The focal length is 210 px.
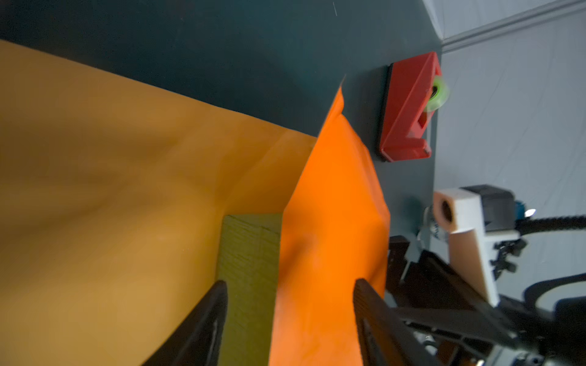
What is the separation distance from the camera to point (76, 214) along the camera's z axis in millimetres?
101

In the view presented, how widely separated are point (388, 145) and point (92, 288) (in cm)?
34.8

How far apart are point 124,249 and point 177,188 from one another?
41 millimetres

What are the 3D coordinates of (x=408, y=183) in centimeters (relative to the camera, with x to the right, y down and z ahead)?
(27.0, 1.6, 46.2)

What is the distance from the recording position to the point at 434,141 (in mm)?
624

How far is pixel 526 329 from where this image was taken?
0.527ft

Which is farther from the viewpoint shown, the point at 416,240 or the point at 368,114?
the point at 416,240

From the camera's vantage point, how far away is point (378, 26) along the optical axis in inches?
12.57

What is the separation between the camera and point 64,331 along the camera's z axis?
0.101 m

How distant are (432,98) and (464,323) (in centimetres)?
28.2

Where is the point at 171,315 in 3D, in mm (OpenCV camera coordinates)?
(-77, 85, 134)

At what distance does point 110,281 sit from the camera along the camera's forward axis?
11.1 cm

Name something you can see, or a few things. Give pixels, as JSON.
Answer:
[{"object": "olive-green gift box", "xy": [250, 253]}]

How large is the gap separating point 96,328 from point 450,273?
0.270m

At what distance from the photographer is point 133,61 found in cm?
11.4

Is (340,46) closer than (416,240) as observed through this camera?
Yes

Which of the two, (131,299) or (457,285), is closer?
(131,299)

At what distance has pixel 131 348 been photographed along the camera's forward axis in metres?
0.119
